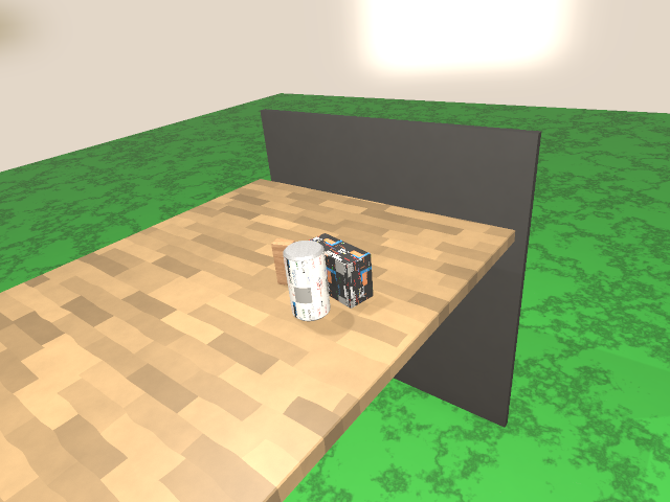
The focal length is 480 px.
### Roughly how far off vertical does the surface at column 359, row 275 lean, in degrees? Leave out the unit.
0

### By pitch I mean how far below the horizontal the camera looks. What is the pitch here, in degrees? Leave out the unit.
28

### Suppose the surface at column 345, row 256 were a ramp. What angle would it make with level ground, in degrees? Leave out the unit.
1

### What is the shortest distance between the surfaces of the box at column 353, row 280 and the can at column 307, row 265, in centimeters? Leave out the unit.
2

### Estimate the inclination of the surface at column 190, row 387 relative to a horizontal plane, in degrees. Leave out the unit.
0

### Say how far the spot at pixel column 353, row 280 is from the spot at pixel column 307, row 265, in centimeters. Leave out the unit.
10

